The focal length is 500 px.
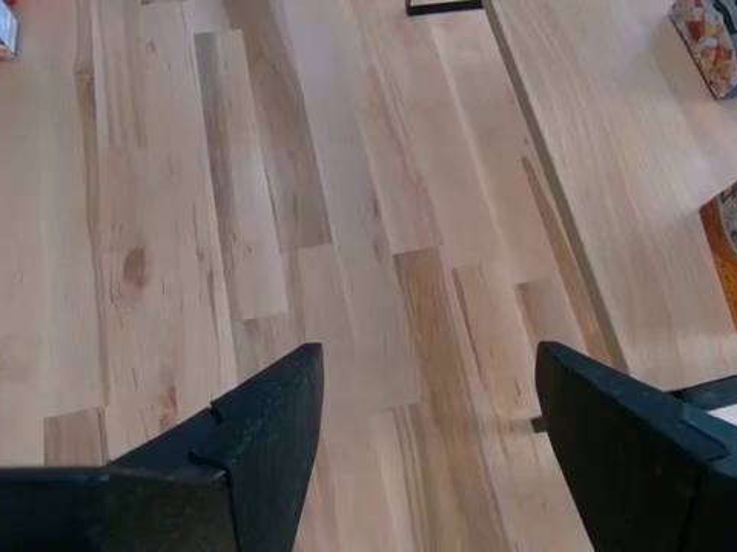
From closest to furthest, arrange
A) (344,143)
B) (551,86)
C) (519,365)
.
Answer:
(551,86), (519,365), (344,143)

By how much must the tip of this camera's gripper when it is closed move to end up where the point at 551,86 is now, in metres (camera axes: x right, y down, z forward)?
(0.092, -0.129, 0.177)

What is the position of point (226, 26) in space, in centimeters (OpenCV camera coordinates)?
(-13.3, -23.5, 47.2)

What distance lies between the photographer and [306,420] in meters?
0.09

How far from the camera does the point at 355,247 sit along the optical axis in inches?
15.96

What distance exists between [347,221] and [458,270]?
0.325 ft

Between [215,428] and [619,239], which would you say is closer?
[215,428]

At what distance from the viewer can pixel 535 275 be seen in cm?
40.6

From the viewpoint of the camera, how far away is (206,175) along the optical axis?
420 mm

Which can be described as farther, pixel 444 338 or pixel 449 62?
pixel 449 62

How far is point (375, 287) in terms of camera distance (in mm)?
395

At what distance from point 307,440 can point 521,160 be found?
1.319ft

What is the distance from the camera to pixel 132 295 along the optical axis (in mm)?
383

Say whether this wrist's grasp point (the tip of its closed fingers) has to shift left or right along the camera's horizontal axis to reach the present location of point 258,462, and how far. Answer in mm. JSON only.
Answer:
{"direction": "left", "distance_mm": 30}

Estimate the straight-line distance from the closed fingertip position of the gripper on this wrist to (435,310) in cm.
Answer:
28.6

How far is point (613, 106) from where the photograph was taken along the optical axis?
11.14 inches

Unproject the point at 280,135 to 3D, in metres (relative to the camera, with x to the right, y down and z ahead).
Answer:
(-0.076, -0.122, 0.436)

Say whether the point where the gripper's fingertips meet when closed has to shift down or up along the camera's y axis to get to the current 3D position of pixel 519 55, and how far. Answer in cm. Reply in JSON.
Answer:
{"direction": "up", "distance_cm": 15.0}

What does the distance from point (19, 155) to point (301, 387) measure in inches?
17.47

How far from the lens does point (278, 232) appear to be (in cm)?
40.6

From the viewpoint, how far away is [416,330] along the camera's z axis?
15.16 inches

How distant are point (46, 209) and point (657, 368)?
44.0 centimetres

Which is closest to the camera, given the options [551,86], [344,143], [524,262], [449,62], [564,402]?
[564,402]

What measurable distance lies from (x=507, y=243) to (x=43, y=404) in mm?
368

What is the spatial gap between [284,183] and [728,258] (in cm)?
31.6

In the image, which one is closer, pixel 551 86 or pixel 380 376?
pixel 551 86

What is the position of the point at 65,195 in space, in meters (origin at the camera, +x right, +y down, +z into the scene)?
(-0.243, -0.065, 0.407)
